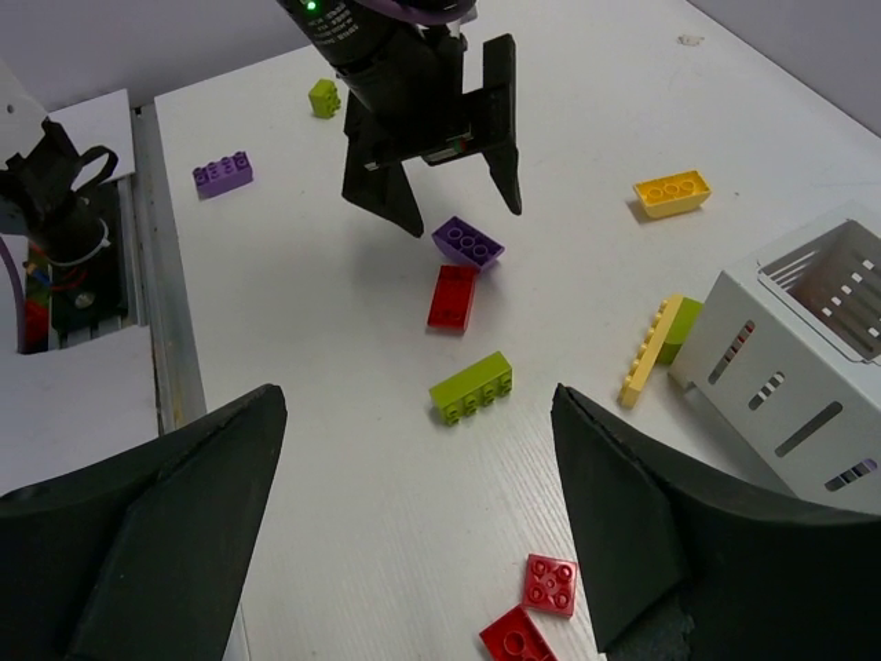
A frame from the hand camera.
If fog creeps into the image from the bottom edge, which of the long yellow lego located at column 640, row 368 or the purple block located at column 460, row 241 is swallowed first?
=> the long yellow lego
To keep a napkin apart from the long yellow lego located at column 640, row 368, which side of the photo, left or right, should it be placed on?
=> left
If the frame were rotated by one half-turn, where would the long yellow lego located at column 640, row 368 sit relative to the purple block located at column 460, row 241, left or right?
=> left
